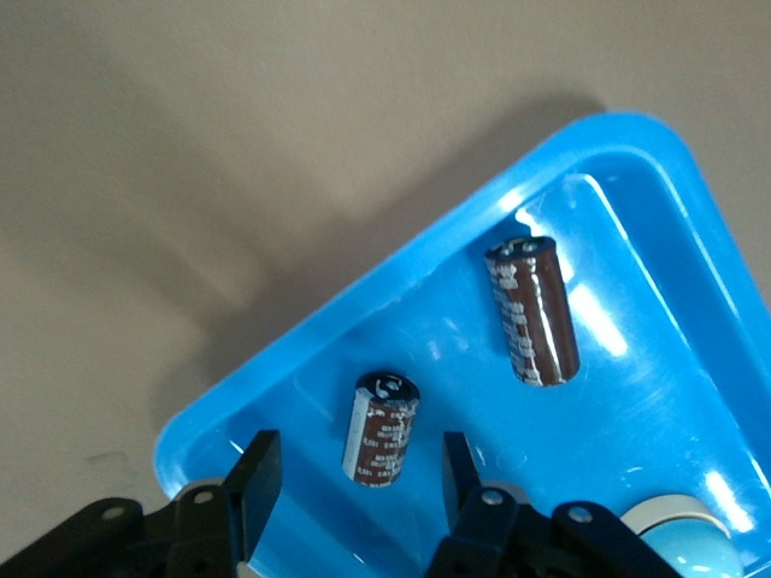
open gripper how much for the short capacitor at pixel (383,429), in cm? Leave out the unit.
2.8
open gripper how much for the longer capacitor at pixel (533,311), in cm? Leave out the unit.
2.8
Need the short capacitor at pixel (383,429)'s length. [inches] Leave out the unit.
2.1
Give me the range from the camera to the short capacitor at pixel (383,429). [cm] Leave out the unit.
20.8
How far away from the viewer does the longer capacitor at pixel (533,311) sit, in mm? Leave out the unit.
191
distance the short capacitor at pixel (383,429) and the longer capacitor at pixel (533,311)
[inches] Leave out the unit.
3.3
